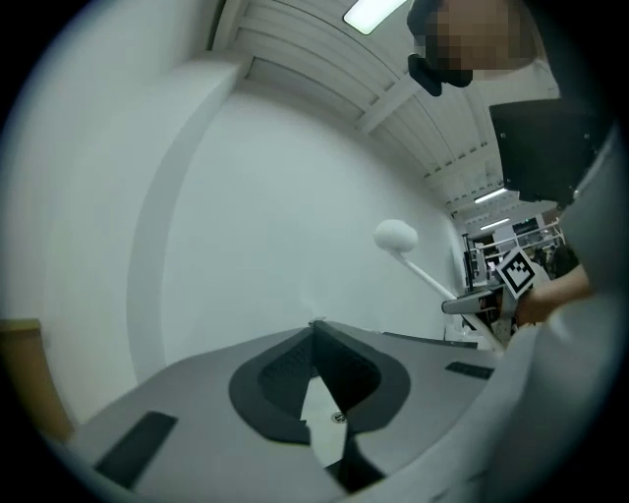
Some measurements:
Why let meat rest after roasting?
Resting lets the juices settle back into the meat, so fewer run out when it is cut.
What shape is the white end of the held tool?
Rounded, like a ball
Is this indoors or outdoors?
Indoors
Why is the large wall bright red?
The large wall is actually white, not red.
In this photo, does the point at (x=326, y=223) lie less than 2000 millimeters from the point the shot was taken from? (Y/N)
Y.
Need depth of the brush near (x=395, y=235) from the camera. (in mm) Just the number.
318
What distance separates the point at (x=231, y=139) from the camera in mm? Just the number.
573
